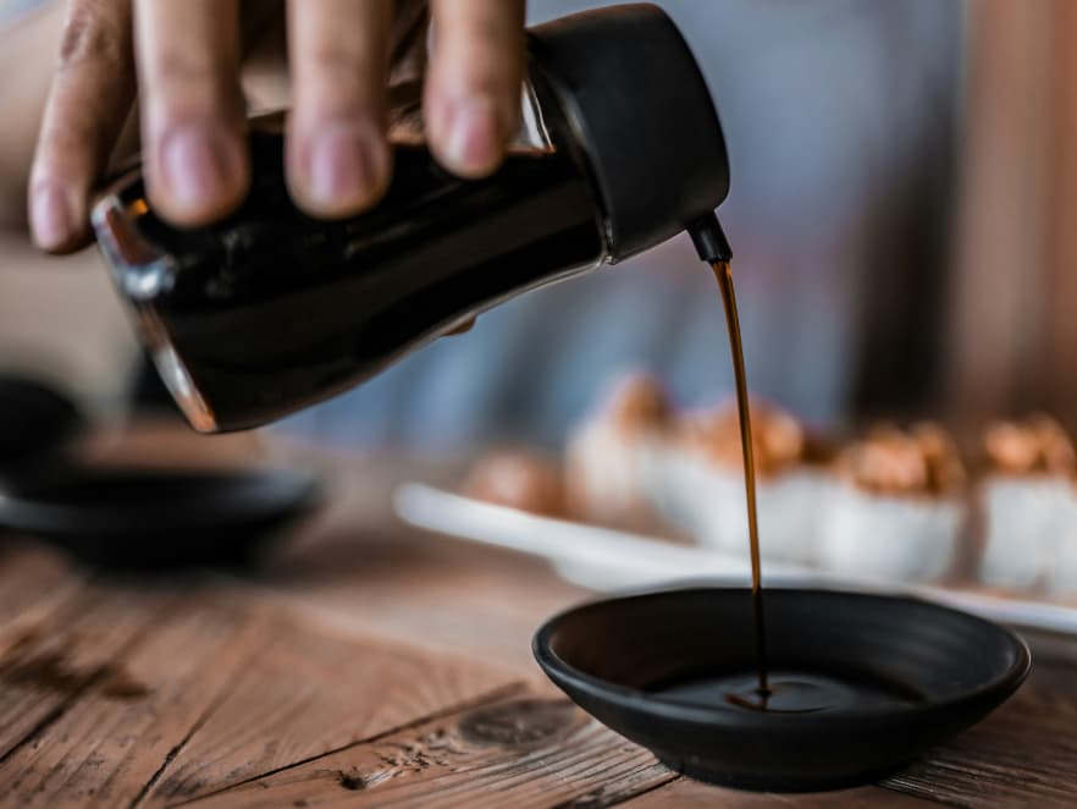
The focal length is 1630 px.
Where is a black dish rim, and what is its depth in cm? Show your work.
Position in the image: (761, 719)
Endpoints: (536, 661), (1025, 675)
Size in pixels = √((1025 − 536)² + (675 − 661)²) = 489 px
True size ≈ 9.1 cm
Distance from the camera = focal length × true size ÷ size in pixels = 1630 × 9.1 ÷ 489 = 30.3 cm
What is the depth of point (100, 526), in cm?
45.3
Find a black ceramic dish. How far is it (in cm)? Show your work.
Position in the image: (799, 640)
Endpoints: (543, 667), (1018, 684)
Size in pixels = √((1018 − 543)² + (684 − 667)²) = 475 px
True size ≈ 10.0 cm
Distance from the camera = focal length × true size ÷ size in pixels = 1630 × 10.0 ÷ 475 = 34.3 cm
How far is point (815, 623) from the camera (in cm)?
36.6
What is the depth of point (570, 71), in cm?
30.8
